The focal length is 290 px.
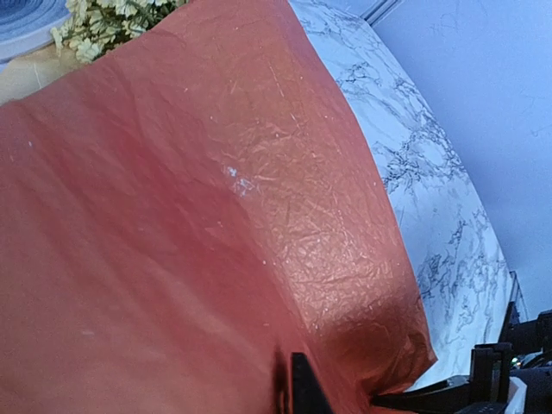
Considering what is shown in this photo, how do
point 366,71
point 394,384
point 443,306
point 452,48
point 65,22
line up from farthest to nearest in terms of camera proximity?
point 452,48 → point 366,71 → point 443,306 → point 394,384 → point 65,22

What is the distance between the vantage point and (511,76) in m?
0.439

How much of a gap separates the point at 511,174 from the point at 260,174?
61.3 centimetres

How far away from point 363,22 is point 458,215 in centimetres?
47.8

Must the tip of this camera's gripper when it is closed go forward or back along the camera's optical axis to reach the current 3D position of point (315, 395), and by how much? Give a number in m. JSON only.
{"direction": "back", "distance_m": 0.028}

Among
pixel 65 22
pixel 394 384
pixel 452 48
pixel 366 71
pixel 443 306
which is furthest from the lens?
pixel 452 48

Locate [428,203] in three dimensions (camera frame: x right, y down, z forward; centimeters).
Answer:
(19.9, -1.3, 36.2)

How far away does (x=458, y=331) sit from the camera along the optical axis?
300 millimetres

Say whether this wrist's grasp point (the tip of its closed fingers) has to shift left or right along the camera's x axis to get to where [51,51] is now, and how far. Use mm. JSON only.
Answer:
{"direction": "left", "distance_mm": 177}

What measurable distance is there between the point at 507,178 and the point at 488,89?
201 millimetres

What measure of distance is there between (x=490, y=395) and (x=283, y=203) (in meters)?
0.199

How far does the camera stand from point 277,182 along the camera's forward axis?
0.189 m

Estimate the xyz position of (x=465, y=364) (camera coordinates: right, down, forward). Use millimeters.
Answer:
(237, 195, 288)

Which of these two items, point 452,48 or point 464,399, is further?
point 452,48

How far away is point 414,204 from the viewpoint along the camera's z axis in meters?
0.337

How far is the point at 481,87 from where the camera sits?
1.632 feet

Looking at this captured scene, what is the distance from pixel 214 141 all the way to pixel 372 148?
0.214m

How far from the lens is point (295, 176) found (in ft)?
0.632

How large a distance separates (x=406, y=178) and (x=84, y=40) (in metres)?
0.373

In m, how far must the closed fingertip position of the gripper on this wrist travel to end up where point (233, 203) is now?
0.108

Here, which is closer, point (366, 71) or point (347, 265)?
point (347, 265)

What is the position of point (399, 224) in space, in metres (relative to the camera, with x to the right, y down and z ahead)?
(0.130, 0.013, 0.303)

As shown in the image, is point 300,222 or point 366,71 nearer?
point 300,222

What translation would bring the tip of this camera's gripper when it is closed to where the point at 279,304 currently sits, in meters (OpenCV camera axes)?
(-0.002, 0.003, 0.078)

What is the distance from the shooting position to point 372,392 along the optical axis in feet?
0.635

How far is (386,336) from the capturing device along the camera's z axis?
197mm

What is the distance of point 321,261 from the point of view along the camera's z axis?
18.9 centimetres
